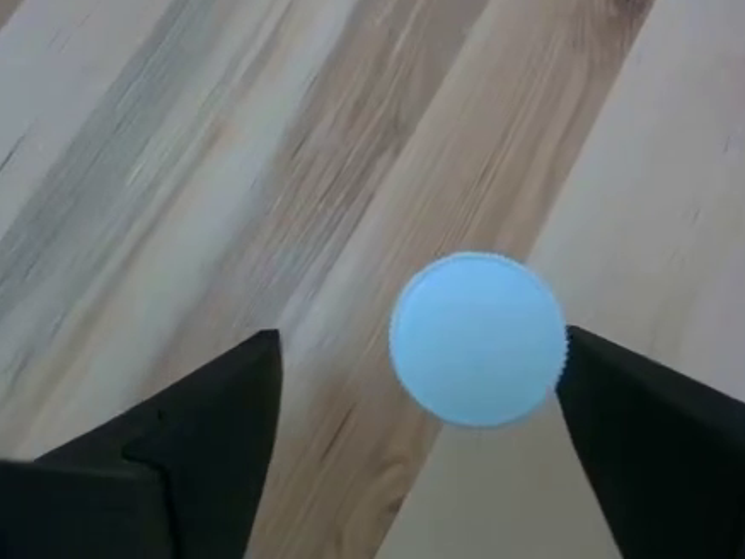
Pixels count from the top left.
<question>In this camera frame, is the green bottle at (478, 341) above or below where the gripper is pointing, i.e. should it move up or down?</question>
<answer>Up.</answer>
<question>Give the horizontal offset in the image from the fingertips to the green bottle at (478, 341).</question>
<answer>Right: 0.007 metres.</answer>
